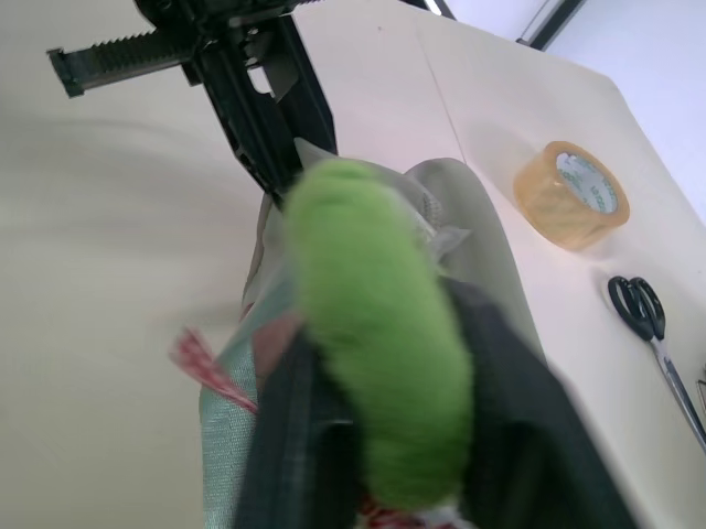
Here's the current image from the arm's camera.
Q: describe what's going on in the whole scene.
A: a dark gripper has a fuzzy green thing in front of the camera, with a grey and teal fabric bag behind it on a pale tabletop. another black gripper is touching the top of the bag. a roll of tape and a pair of scissors sit off to the right.
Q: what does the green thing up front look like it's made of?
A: soft, fuzzy plush fabric
Q: What's the depth to the green plush keychain at (375, 330) (centimeters)?
A: Approx. 5.9 cm.
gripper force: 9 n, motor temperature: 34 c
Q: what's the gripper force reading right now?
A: the gripper force is 9 n.
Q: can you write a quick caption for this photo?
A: a robot gripper holds a fuzzy green object above a fabric bag on a pale table.
